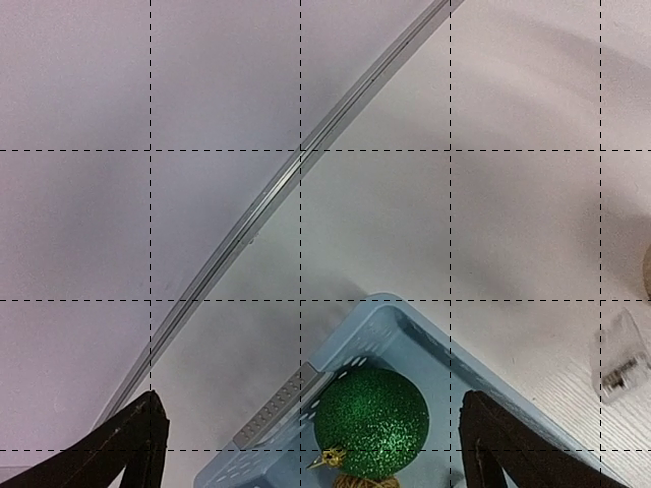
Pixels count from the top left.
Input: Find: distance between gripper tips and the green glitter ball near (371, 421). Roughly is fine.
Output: 4 in
